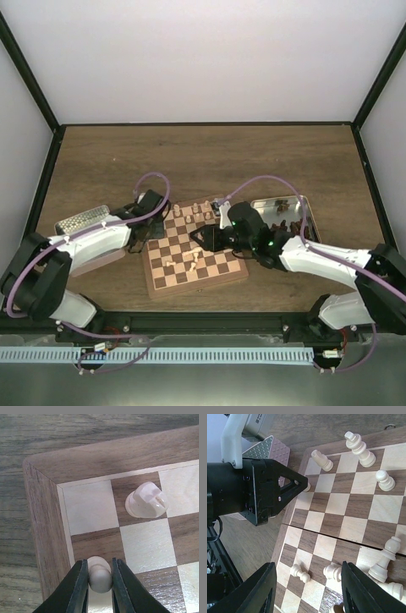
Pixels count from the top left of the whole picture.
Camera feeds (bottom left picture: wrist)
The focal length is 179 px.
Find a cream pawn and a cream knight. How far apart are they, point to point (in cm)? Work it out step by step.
Cream pawn: pixel (100, 578), depth ≈ 8.6 cm
Cream knight: pixel (146, 500), depth ≈ 7.5 cm
Gap across the image ≈ 4.2 cm
Depth gap = 8.6 - 7.5 = 1.1 cm
Straight-line distance = √(gap across the image² + depth gap²) = √(4.2² + 1.1²) = 4.3 cm
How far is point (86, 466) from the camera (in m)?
0.112
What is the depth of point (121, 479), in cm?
11.2
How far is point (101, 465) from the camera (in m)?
0.113
